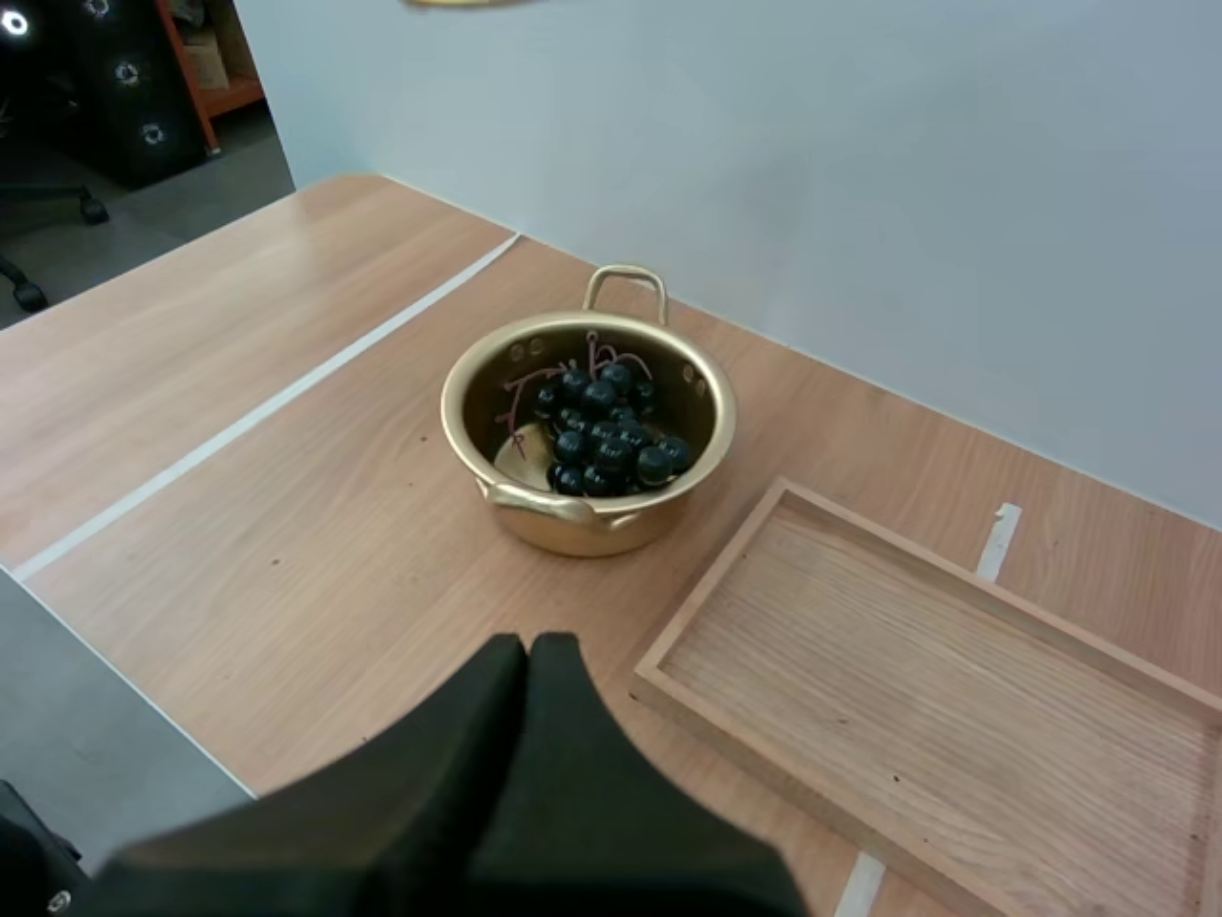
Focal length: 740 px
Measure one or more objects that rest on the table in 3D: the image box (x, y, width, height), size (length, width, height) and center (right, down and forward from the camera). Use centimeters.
1. gold metal pot: [441, 266, 296, 292], [16.3, 16.3, 9.3], [-1.5, -1.8, 43.7] cm

